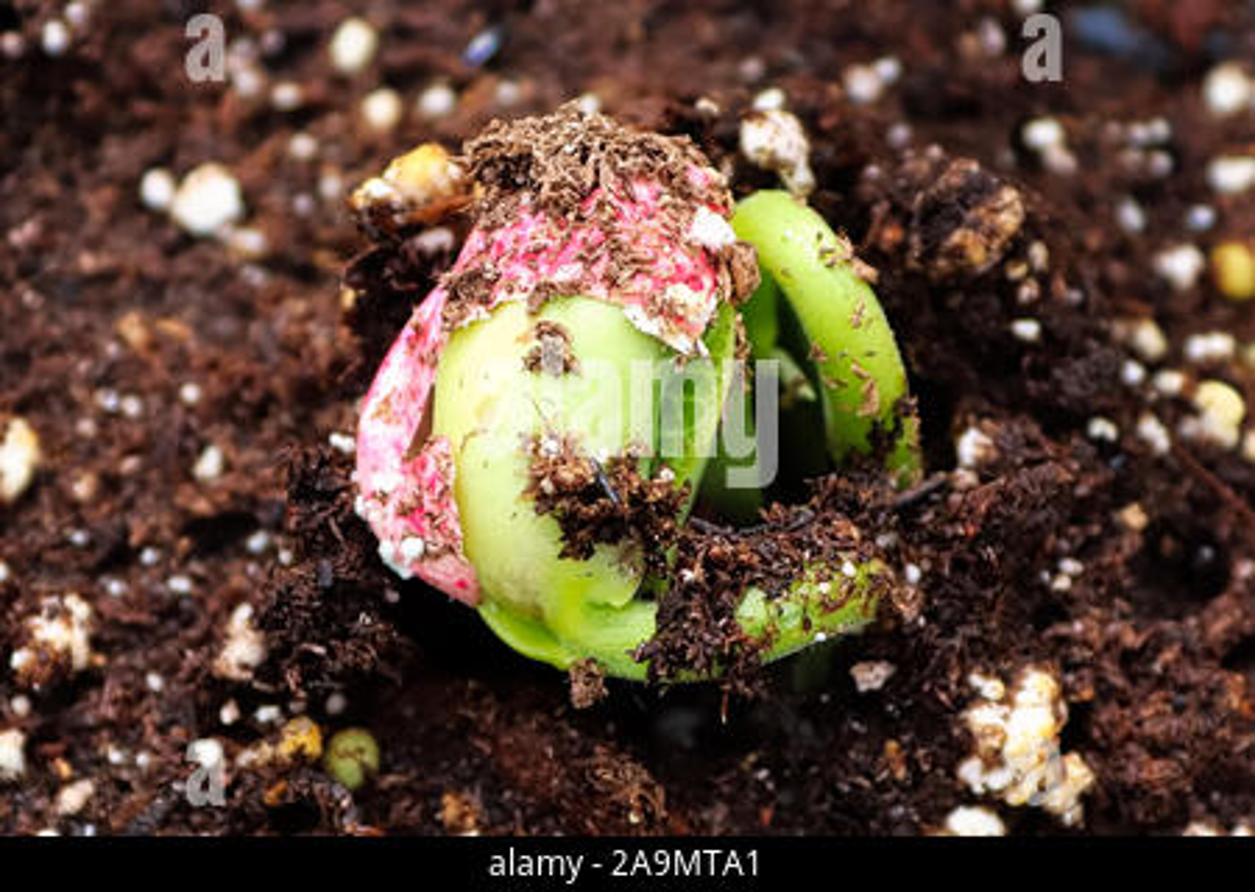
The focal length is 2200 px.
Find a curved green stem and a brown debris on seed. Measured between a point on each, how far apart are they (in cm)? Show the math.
Curved green stem: pixel (835, 327), depth ≈ 8.9 cm
Brown debris on seed: pixel (603, 500), depth ≈ 8.3 cm
Gap in the image plane ≈ 1.2 cm
Depth gap = 8.9 - 8.3 = 0.6 cm
Straight-line distance = sqrt(gap in the image plane^2 + depth gap^2) = sqrt(1.2^2 + 0.6^2) = 1.3 cm
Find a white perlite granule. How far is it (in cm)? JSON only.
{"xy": [1024, 748], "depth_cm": 9.3}
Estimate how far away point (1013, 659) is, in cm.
9.6
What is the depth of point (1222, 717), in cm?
9.8
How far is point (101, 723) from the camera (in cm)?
9.8
